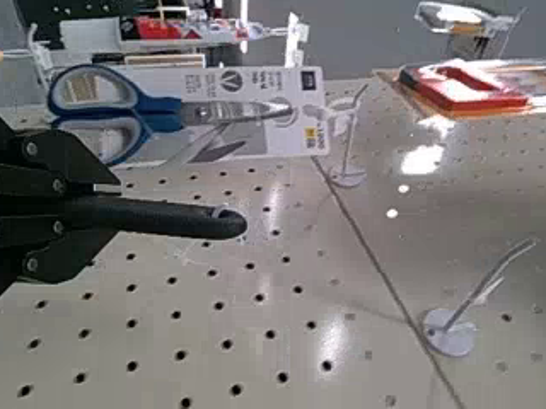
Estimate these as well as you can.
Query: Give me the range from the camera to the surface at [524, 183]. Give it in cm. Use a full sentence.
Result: The surface at [524, 183] is at a depth of 38.5 centimeters.
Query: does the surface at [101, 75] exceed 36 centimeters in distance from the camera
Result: no
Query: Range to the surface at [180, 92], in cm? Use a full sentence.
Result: In this image, the depth of the surface at [180, 92] is roughly 26.9 centimeters.
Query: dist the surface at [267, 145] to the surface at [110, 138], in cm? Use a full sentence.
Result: Going straight from the surface at [267, 145] to the surface at [110, 138] covers 11.3 centimeters.
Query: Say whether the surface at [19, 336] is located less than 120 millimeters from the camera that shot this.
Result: no
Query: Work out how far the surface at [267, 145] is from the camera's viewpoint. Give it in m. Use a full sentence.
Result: The camera sees the surface at [267, 145] at a depth of 0.287 meters.
